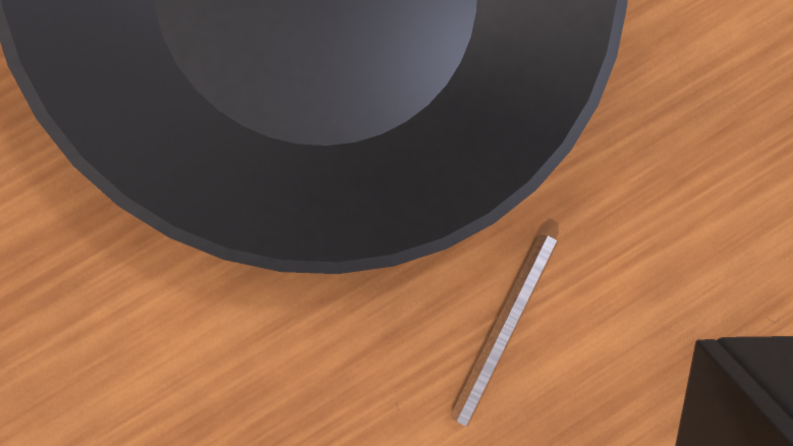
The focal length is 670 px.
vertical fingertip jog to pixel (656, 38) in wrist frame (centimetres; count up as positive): +2.8
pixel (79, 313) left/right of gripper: left
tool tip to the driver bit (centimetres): 12.3
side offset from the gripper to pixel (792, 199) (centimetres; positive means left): -14.3
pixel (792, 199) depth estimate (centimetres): 20.8
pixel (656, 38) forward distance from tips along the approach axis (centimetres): 14.7
